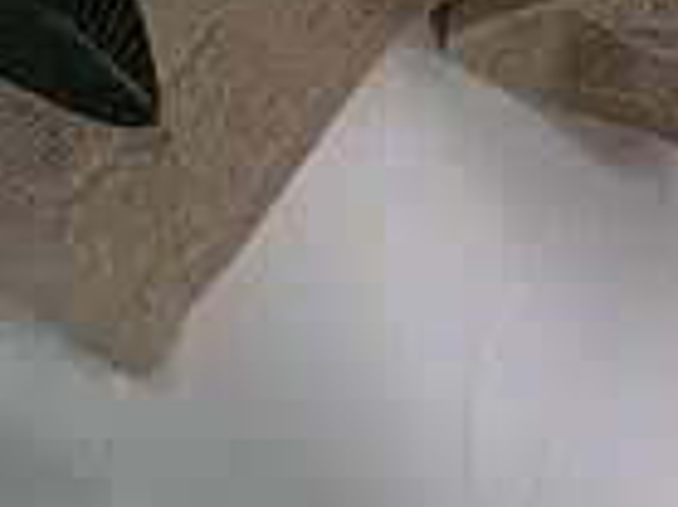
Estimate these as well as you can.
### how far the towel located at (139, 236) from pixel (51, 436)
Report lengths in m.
That's roughly 0.040 m.

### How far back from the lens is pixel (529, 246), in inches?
Estimated at 11.3 in.

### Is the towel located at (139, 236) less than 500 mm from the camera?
Yes.

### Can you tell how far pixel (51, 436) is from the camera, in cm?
Pixel (51, 436) sits about 20.3 cm away.

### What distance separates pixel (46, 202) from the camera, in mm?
Maybe 201 mm.

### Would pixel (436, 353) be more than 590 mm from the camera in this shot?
No.

